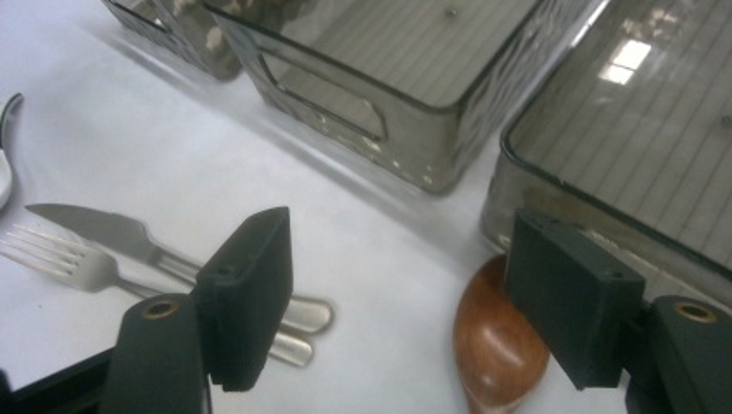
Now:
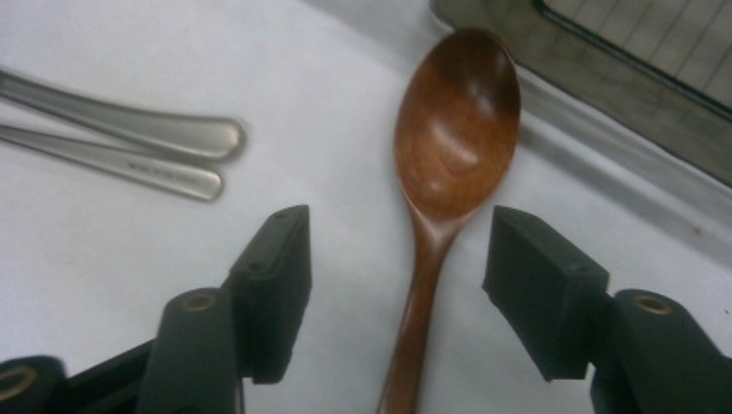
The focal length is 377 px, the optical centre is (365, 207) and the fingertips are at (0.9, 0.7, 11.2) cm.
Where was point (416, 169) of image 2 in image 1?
[470, 358]
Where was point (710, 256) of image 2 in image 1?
out of view
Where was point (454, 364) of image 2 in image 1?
out of view
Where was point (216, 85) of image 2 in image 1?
[316, 272]
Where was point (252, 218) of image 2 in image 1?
[334, 385]
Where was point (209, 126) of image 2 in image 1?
[309, 306]
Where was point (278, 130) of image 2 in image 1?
[360, 312]
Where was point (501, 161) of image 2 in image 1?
[540, 358]
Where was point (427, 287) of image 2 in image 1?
out of view
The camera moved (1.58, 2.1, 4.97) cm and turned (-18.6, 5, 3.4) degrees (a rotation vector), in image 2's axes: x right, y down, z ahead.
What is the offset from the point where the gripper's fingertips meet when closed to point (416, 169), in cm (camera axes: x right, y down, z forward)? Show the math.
In image 1: (470, 358)
Lens distortion: small
Corrected for the turn = (470, 358) rotated by (18.6, -5, -3.4) degrees = (434, 222)
Shift in y = 222 - 169 = 53 px
Pixels from centre = 222 - 207 = 15 px
Depth = (focal length * move down - pixels from centre * move ahead) / shift = (377 * 2.1 - 15 * 4.97) / 53 = (791.7 - 74.55) / 53 = 717.15 / 53 = 13.5 cm
Right of the camera = (x - centre x) * depth / focal length = (416 - 365) * 13.5 / 377 = 1.8 cm
Down from the camera = (y - centre y) * depth / focal length = (169 - 207) * 13.5 / 377 = -1.4 cm
From the fingertips = (right, down, depth) - fingertips = (1.8, -1.4, 13.5) - (0.9, 0.7, 11.2) = (0.9, -2.1, 2.3) cm
Between the fingers? no
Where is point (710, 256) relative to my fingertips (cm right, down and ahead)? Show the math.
In image 1: out of view, so can't triangulate
Estimated depth ≈ 12.6 cm
Right of the camera ≈ 11.7 cm
Down from the camera ≈ 1.7 cm
From the fingertips = (right, down, depth) - fingertips = (11.7, 1.7, 12.6) - (0.9, 0.7, 11.2) = (10.8, 1.0, 1.4) cm
Between the fingers? no
